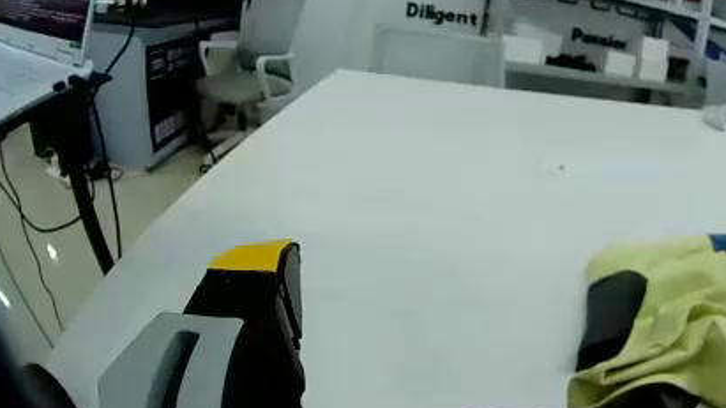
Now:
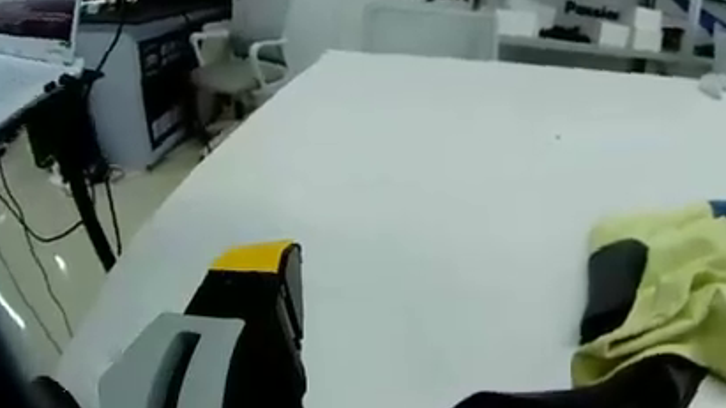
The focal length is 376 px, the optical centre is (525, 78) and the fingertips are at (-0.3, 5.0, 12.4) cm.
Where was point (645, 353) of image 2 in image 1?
[640, 381]
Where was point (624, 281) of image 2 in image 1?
[622, 312]
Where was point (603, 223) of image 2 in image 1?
[602, 254]
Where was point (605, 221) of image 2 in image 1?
[604, 252]
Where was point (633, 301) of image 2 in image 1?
[630, 330]
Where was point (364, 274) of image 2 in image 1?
[365, 288]
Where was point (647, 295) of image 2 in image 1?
[644, 325]
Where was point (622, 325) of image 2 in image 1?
[619, 354]
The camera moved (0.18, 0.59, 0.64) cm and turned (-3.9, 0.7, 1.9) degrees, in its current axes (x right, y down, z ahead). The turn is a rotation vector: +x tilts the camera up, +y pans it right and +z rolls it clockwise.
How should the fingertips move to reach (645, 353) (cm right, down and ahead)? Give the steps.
In image 1: (640, 381)
Lens distortion: too large to triangulate
Depth by eye ≈ 15.6 cm
Right of the camera ≈ 6.5 cm
Down from the camera ≈ 14.9 cm
Offset = (right, down, depth) − fingertips = (6.5, 14.9, 15.6) − (-0.3, 5.0, 12.4) = (6.8, 9.9, 3.2) cm
Would the fingertips close on that exact spot? no
